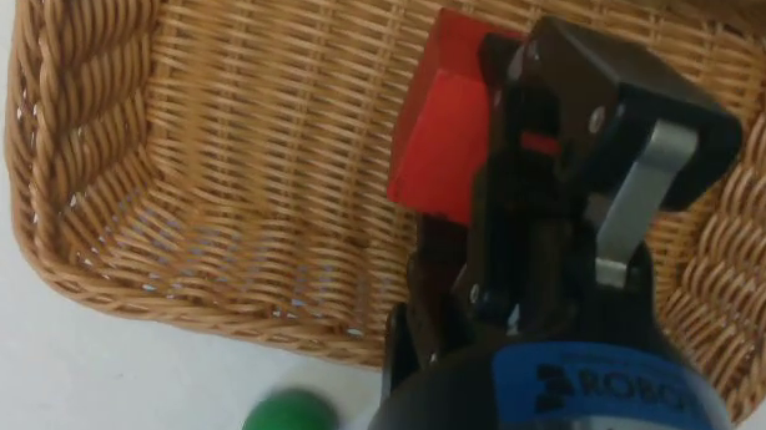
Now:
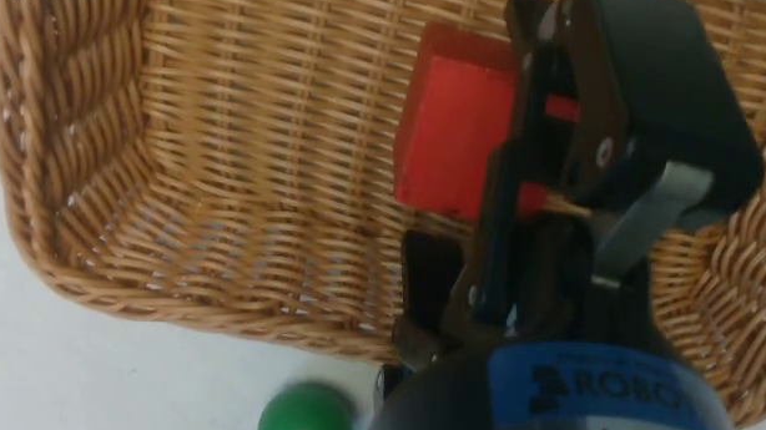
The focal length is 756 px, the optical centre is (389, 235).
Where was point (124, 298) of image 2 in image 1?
[119, 297]
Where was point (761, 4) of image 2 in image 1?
[730, 41]
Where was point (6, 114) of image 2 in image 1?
[20, 113]
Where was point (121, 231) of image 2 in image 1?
[119, 233]
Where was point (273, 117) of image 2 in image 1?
[272, 129]
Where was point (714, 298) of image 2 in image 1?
[685, 314]
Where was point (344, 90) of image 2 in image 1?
[342, 105]
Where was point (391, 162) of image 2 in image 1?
[383, 176]
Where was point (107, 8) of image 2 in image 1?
[121, 20]
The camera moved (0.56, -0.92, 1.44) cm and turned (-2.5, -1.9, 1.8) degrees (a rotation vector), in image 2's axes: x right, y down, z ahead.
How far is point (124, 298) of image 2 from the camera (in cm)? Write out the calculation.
Same point in image 1: (119, 297)
Lens distortion: small
With the camera's turn undone = (119, 297) rotated by (2.5, 1.9, -1.8) degrees = (149, 271)
Parallax in y = 271 - 298 = -27 px
Pixels from centre = 271 - 235 = 36 px
Depth = (focal length * move down - pixels from centre * move ahead) / parallax = (756 * (-0.92) - 36 * 1.44) / (-27) = (-695.52 - 51.84) / (-27) = -747.36 / (-27) = 27.7 cm
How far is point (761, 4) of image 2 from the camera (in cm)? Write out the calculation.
Same point in image 1: (730, 41)
Lens distortion: small
With the camera's turn undone = (730, 41) rotated by (2.5, 1.9, -1.8) degrees = (758, -9)
Parallax in y = -9 - 4 = -13 px
Pixels from centre = -9 - 235 = -244 px
Depth = (focal length * move down - pixels from centre * move ahead) / parallax = (756 * (-0.92) - (-244) * 1.44) / (-13) = (-695.52 - (-351.36)) / (-13) = -344.16 / (-13) = 26.5 cm
